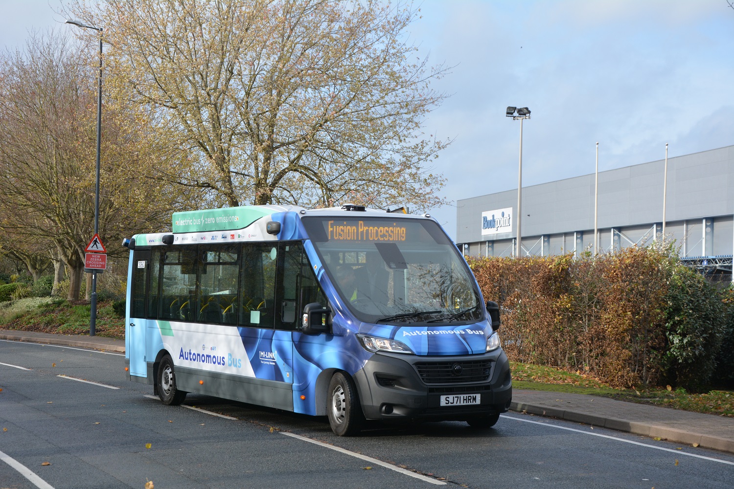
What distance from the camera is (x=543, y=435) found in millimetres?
9227

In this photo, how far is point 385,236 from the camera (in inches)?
381

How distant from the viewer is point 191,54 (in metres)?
23.4

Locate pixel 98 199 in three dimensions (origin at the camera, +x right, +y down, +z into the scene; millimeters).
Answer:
(-9356, -1575, 27000)

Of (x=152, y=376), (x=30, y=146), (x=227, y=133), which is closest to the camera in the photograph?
(x=152, y=376)

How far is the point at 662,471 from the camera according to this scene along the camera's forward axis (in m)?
7.33

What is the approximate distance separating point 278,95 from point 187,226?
11.6 meters

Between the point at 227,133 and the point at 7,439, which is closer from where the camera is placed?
the point at 7,439

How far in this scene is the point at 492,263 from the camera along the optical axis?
18000 mm

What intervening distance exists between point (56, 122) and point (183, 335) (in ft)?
76.5

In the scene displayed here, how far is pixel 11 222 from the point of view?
32.7 meters

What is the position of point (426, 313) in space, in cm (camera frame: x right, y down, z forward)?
(68, 80, 893)

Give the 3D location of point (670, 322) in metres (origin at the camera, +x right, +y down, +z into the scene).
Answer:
(5.67, 1.45, 14.52)

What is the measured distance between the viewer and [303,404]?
9352 mm

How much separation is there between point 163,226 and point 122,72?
8926mm

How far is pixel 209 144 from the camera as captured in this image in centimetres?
2322

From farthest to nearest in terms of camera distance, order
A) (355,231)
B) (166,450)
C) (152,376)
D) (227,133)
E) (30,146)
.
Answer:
(30,146) > (227,133) > (152,376) > (355,231) > (166,450)

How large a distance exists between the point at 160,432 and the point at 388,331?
306 cm

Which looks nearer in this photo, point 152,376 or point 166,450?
point 166,450

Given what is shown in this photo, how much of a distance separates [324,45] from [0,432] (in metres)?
16.9

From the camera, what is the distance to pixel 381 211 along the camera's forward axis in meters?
10.2

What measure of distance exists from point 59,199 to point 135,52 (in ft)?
36.2

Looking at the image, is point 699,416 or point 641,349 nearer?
point 699,416
